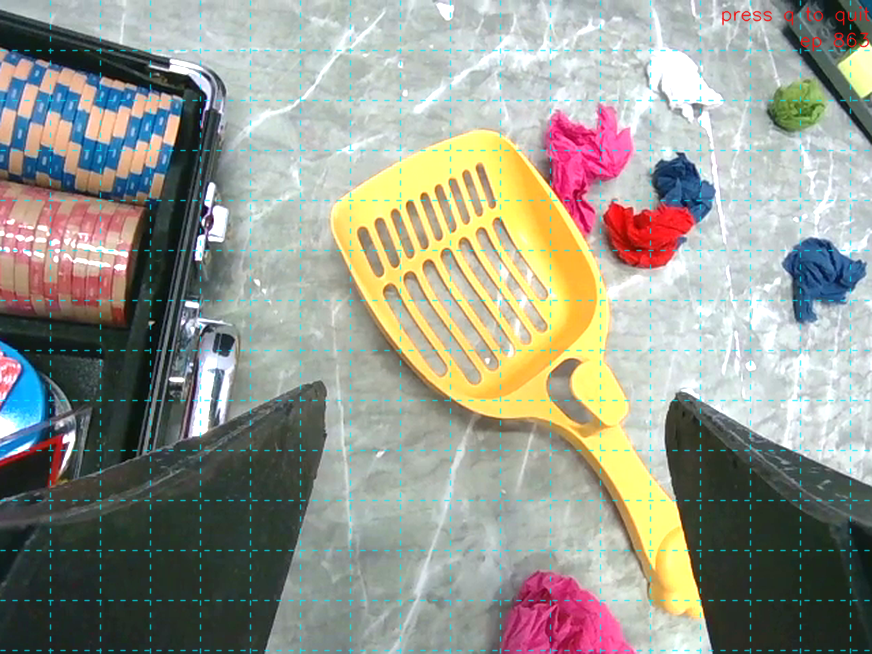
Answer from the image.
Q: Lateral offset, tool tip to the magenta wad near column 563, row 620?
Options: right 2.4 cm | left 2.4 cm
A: right 2.4 cm
